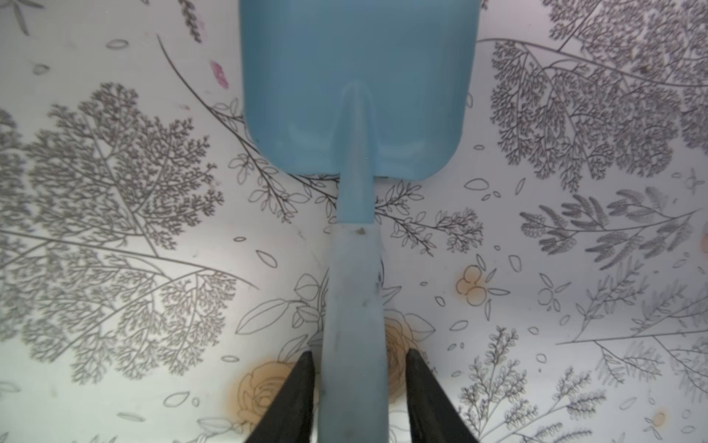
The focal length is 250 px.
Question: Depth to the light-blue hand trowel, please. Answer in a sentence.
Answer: That's 3.4 in.

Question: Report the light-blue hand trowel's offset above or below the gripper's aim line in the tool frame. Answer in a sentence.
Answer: Move 3.7 in up.

